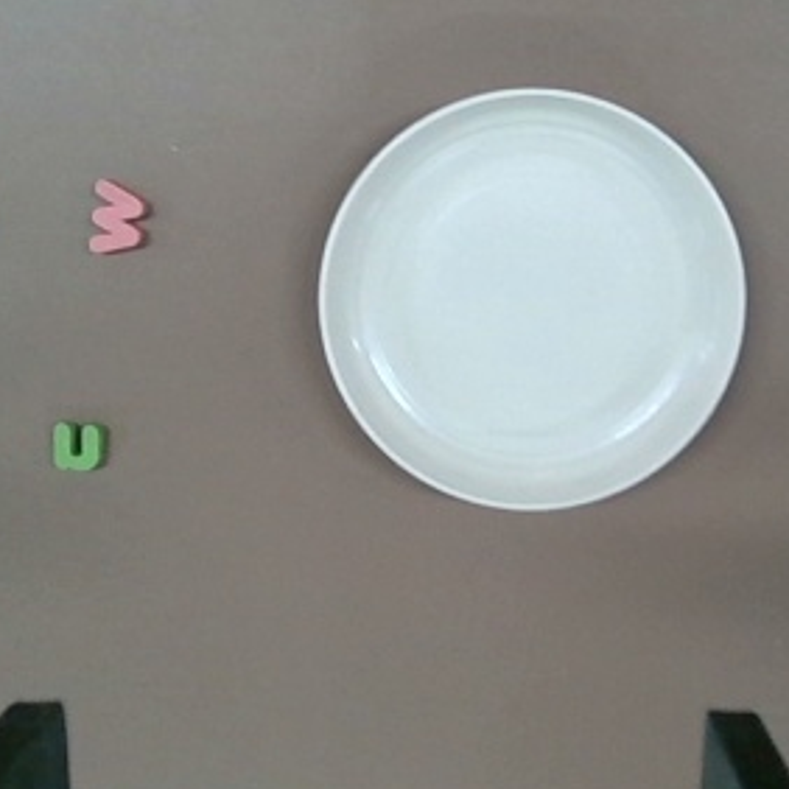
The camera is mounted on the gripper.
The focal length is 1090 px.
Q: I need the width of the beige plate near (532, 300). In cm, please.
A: 20 cm
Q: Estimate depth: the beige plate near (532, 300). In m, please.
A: 0.52 m
